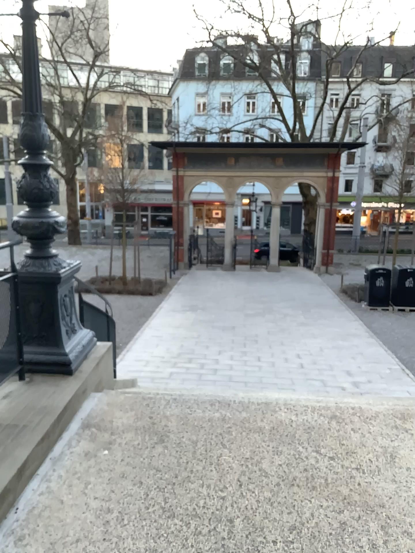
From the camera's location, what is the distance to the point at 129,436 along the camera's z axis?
291 cm

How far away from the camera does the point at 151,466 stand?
103 inches

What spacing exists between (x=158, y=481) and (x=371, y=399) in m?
1.81

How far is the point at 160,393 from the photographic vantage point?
11.4ft

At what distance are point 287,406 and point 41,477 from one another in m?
1.70

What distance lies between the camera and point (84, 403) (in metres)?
3.32

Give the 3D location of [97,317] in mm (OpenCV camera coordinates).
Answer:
(-1128, 487, 4785)

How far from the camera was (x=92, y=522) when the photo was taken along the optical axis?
2182mm

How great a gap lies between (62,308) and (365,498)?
243 centimetres

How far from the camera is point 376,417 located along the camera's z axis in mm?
3199

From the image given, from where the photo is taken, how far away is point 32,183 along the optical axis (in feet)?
11.1

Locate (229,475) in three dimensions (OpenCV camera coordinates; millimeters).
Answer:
(123, 1122, 2539)

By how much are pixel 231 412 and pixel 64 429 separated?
1.11 metres

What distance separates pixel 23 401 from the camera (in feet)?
9.78

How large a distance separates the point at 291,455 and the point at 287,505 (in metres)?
0.43

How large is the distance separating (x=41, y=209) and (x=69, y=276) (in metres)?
0.57

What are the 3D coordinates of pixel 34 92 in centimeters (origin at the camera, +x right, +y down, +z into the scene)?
(-123, -127, 331)

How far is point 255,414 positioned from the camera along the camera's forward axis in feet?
10.5
